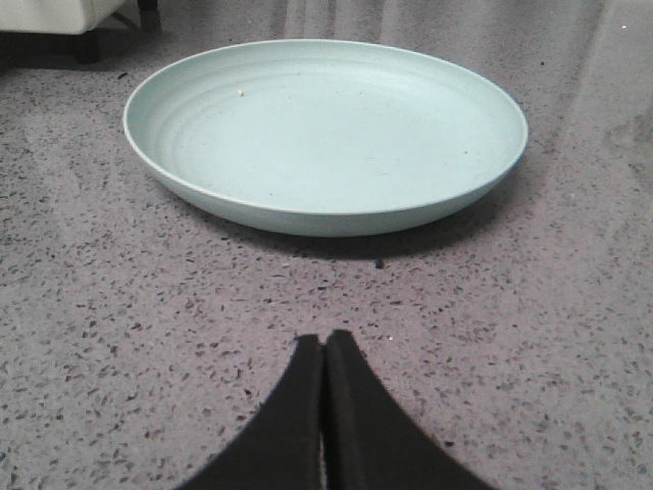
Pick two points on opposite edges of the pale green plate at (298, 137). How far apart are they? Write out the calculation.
Actual size ≈ 18.4 cm
Edge pixels: (128, 137), (526, 137)
Size in pixels = 526 − 128 = 398 px
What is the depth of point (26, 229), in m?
0.213
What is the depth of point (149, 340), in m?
0.169
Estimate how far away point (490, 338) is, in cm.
17.5
